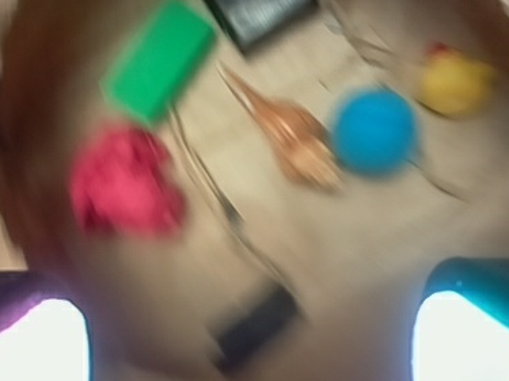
- the green block width: 3.6 centimetres
- the green block real-world length: 6.4 centimetres
- the green block camera depth: 23.2 centimetres
